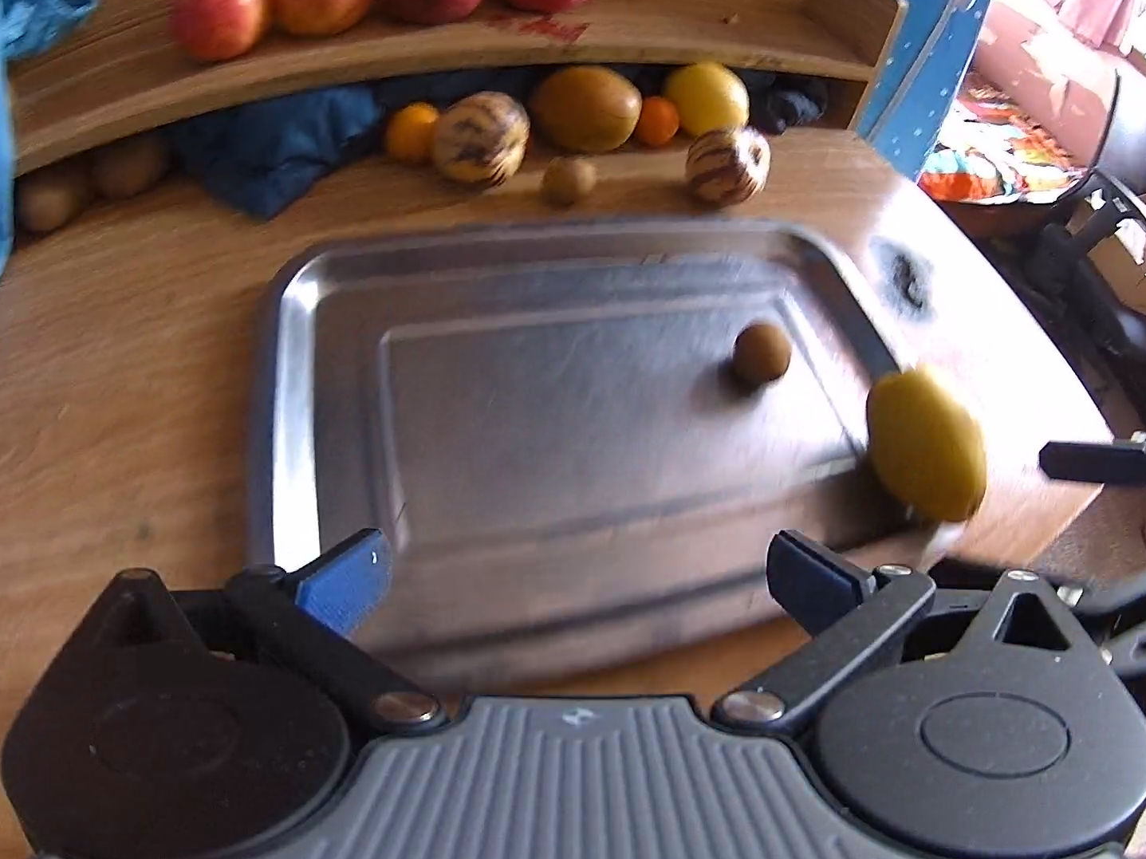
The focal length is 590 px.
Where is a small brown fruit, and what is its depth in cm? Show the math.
Position in the image: (762, 348)
Edge pixels: (754, 386), (770, 322)
Size in pixels = √((770 − 754)² + (386 − 322)²) = 66 px
Physical size ≈ 3.0 cm
Distance = focal length × physical size ÷ size in pixels = 590 × 3.0 ÷ 66 = 26.8 cm
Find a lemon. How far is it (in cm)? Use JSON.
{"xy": [926, 445], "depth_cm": 20.6}
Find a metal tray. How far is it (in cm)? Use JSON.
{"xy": [523, 402], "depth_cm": 24.5}
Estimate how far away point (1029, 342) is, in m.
0.33
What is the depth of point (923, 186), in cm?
114.9
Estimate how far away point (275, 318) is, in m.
0.23
